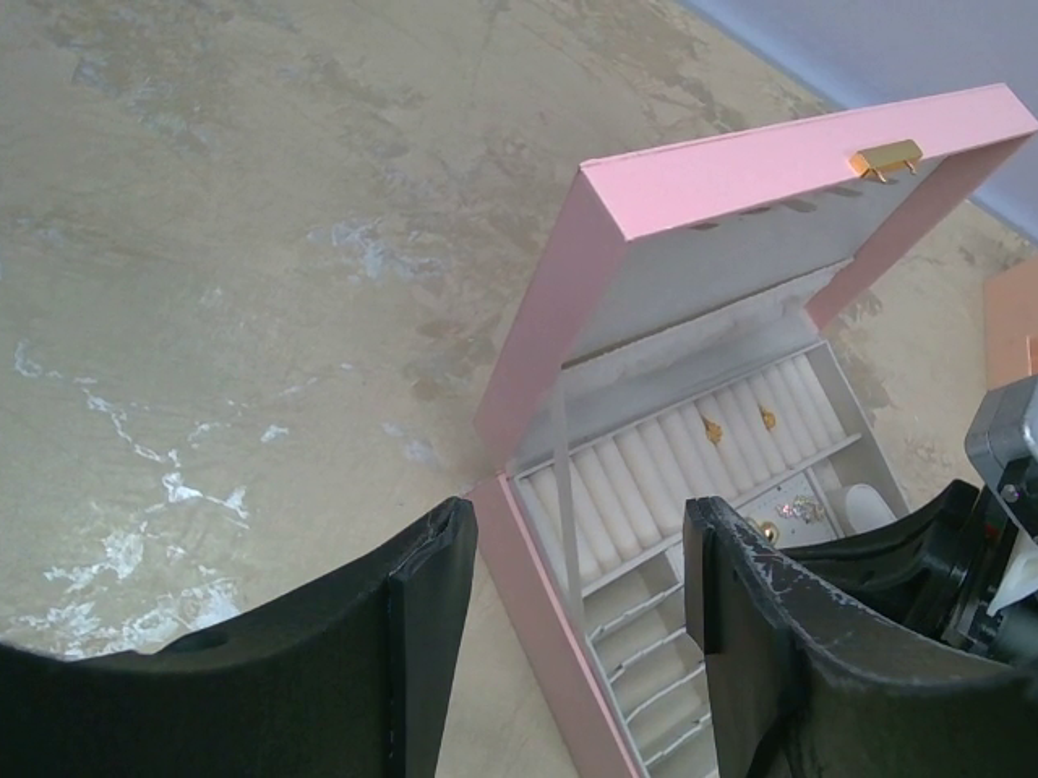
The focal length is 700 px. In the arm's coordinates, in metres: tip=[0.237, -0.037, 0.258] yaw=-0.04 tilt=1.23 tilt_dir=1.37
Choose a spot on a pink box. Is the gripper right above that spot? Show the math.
Pink box: at (707, 276)
Where the gripper would land: (400, 596)
Gap right in the picture ≈ 0.087 m
Gap up in the picture ≈ 0.124 m
Picture right, in the arm's axes = (cos(yaw), sin(yaw)) = (cos(-0.04), sin(-0.04)) = (0.999, -0.040)
Picture up, in the arm's axes = (-sin(yaw), cos(yaw)) = (0.040, 0.999)
Move = gap right × picture right + gap up × picture up = 0.087 × (0.999, -0.040) + 0.124 × (0.040, 0.999) = (0.092, 0.120) m
New position = tip + move = (0.237, -0.037) + (0.092, 0.120) = (0.329, 0.083) m
Length of the move = √(0.092² + 0.120²) = 0.151 m
Lined up (within 0.02 m)? 0.151 ≥ 0.02, so no
